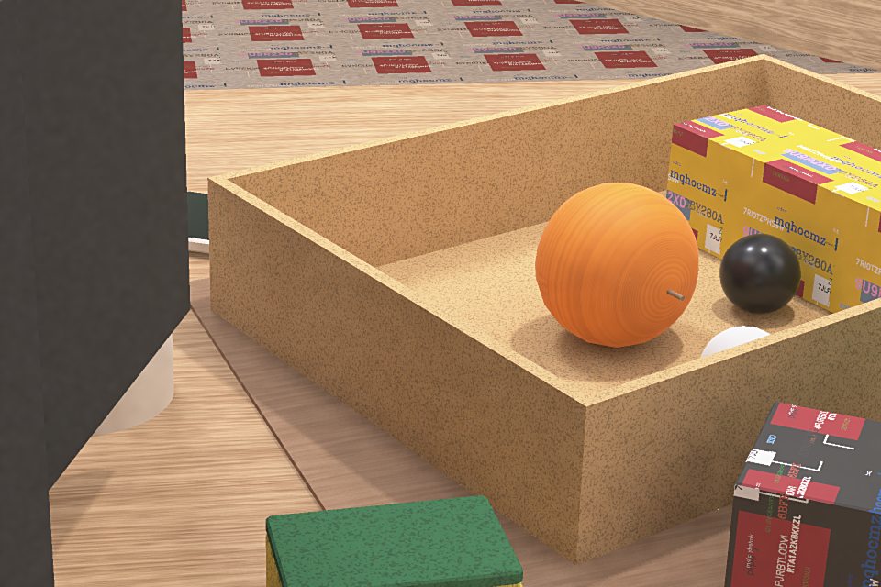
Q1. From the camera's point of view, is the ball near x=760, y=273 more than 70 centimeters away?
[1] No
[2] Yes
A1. 2

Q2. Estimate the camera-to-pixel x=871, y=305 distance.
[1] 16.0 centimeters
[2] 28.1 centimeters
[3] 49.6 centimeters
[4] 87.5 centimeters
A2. 4

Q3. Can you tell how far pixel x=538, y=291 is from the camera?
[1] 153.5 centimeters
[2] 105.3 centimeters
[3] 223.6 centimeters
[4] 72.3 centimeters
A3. 2

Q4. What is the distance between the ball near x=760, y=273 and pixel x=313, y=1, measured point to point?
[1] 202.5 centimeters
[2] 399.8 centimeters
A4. 2

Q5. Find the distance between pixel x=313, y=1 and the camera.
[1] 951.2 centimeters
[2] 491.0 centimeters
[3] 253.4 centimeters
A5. 2

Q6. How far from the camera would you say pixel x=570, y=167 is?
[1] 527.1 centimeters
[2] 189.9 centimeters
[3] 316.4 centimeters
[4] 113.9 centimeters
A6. 4

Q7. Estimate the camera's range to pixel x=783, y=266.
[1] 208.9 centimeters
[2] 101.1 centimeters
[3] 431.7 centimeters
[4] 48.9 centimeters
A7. 2

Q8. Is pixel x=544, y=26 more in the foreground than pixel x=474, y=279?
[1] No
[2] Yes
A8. 1

